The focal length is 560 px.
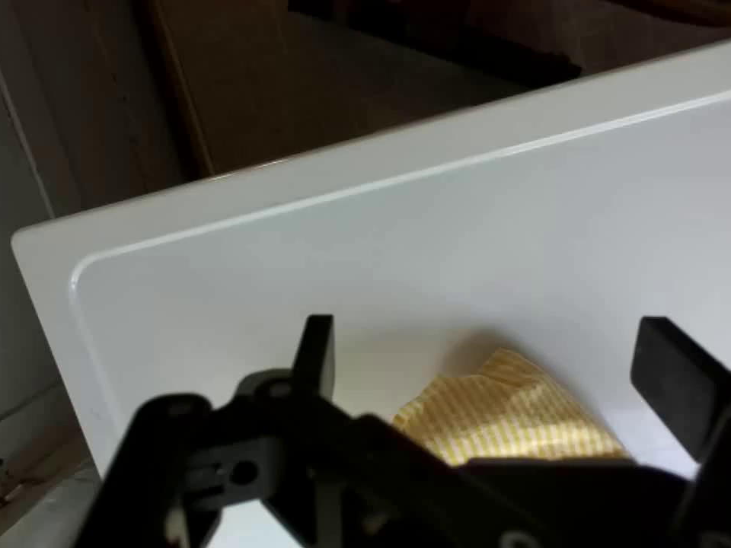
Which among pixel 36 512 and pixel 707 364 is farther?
pixel 36 512

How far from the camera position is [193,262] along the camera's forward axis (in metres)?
0.478

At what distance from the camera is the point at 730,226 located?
427 millimetres

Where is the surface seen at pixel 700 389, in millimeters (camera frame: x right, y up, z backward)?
(77, -26, -126)

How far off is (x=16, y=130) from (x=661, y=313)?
0.880m

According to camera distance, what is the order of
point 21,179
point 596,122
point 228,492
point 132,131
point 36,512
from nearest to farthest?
point 228,492 < point 596,122 < point 36,512 < point 21,179 < point 132,131

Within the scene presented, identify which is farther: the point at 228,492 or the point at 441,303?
the point at 441,303

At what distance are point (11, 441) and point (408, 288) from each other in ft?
1.830

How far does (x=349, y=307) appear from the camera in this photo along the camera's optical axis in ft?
1.550

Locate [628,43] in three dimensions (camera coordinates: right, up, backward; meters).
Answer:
(0.575, 0.506, -1.212)

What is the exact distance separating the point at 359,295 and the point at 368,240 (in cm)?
4.8

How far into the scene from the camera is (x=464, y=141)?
434 millimetres

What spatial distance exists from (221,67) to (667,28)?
3.301 ft

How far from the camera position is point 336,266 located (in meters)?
0.466

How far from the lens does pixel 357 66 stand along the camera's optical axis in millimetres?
1299

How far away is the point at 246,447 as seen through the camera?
0.112 meters

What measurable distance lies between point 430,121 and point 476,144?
41 millimetres

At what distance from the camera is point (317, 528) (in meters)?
0.100

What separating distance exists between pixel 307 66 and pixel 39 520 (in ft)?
3.443

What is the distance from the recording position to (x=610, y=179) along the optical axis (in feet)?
1.409

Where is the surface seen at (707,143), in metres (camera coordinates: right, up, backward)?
(0.258, 0.099, -0.417)

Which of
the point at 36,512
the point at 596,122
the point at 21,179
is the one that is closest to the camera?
the point at 596,122

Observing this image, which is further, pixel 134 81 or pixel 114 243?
pixel 134 81
